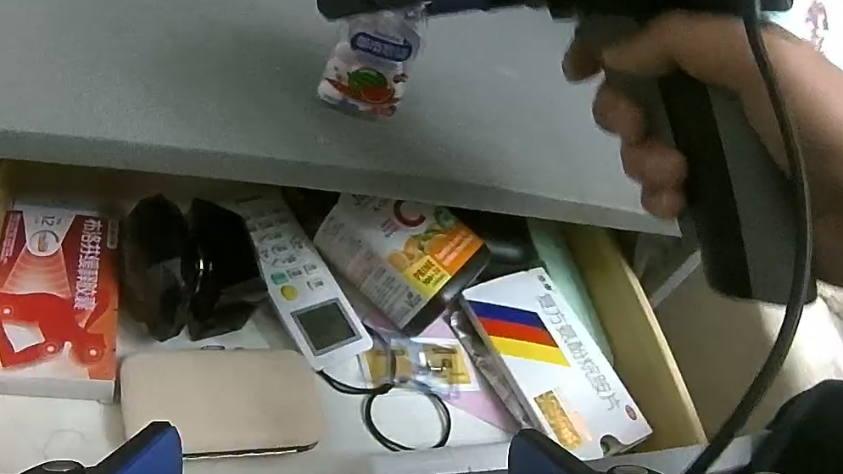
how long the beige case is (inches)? 4.3in
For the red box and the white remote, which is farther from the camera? the white remote
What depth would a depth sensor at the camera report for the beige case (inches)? 12.8in
